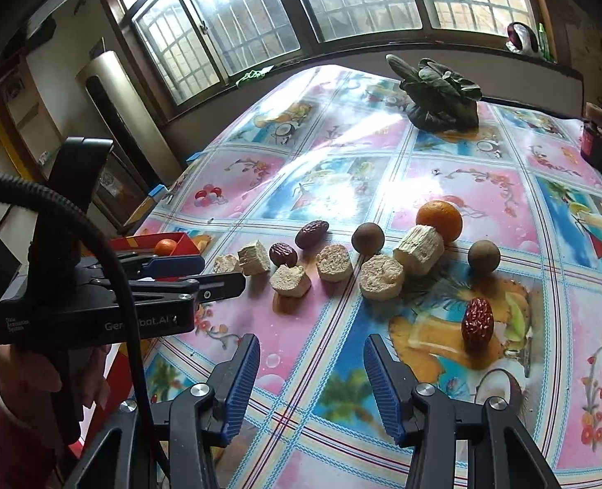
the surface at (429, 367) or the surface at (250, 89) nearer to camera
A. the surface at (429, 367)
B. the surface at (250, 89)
A
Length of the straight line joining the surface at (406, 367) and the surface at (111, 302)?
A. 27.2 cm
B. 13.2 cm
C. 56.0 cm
B
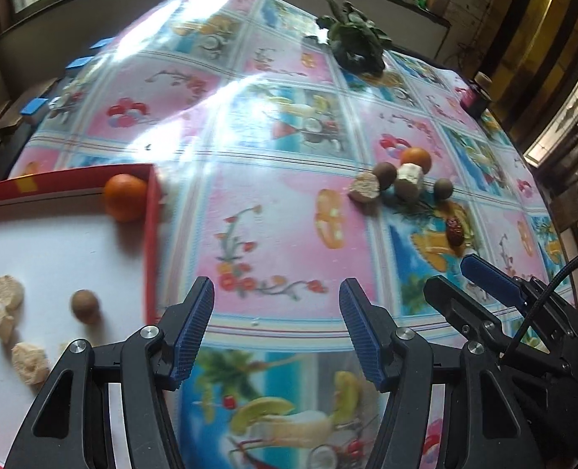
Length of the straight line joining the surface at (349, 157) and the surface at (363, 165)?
1.5 cm
